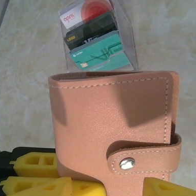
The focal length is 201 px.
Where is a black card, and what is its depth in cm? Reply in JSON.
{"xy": [91, 32], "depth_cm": 31.0}
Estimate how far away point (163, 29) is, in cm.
30.7
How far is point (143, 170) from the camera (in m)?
0.122
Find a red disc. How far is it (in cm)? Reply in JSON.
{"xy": [89, 10], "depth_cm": 30.5}
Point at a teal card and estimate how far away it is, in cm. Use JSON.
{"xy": [98, 56], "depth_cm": 31.2}
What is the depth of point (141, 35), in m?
0.326
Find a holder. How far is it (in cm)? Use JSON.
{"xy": [112, 120], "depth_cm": 11.1}
